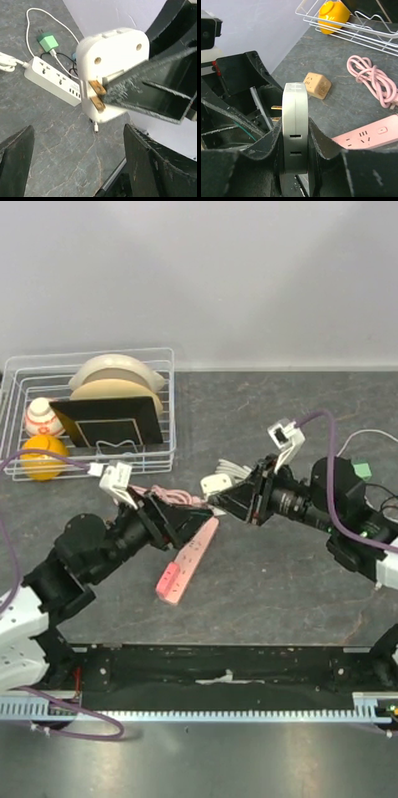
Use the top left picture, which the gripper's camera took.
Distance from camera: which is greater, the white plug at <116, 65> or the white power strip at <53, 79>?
the white power strip
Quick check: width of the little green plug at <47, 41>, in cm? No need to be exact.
4 cm
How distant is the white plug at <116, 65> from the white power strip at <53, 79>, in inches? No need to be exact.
14 in
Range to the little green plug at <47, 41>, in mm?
553 mm
